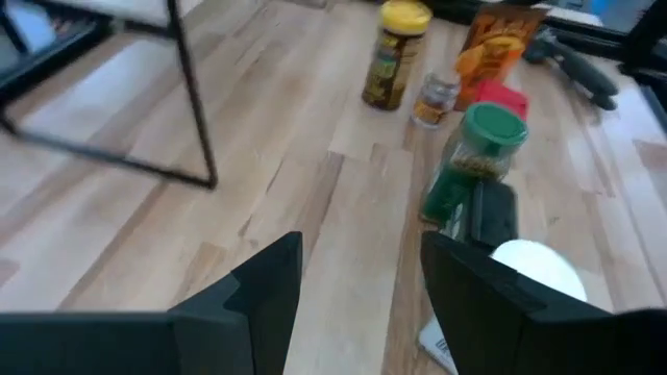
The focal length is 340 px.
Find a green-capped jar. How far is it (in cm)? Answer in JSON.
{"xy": [490, 135], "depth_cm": 22.3}
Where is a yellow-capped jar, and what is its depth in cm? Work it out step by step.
Pixel: (399, 47)
Endpoints: (375, 47), (413, 60)
Size in pixels = sqrt((413 - 375)^2 + (60 - 47)^2) = 40 px
Physical size ≈ 4.1 cm
Distance = focal length * physical size / size in pixels = 340 * 4.1 / 40 = 34.8 cm
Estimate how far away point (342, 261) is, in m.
0.270
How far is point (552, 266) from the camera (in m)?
0.162
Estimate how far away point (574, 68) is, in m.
0.466
